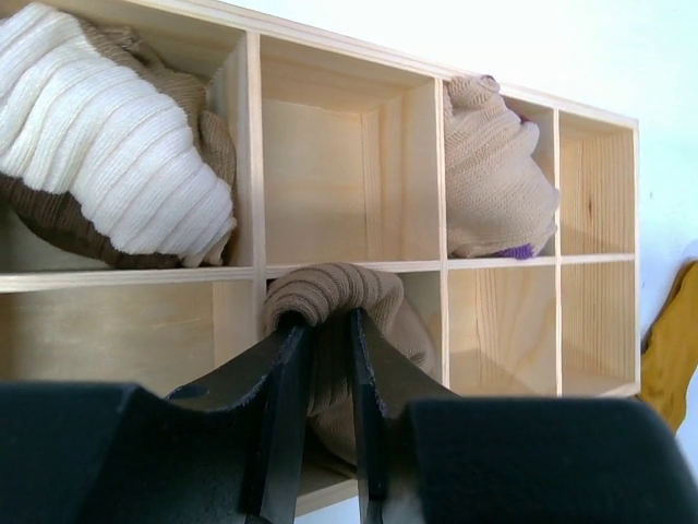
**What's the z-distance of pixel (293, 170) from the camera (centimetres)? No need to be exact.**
I'd say 19 centimetres.

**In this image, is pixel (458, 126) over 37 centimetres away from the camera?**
no

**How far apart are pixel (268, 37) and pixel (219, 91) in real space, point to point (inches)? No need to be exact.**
approx 1 inch

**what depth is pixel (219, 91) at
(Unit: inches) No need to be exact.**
It's about 6 inches away.

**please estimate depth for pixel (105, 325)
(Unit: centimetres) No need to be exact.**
Approximately 15 centimetres.

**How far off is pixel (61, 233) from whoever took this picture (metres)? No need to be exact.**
The camera is 0.12 metres from pixel (61, 233).

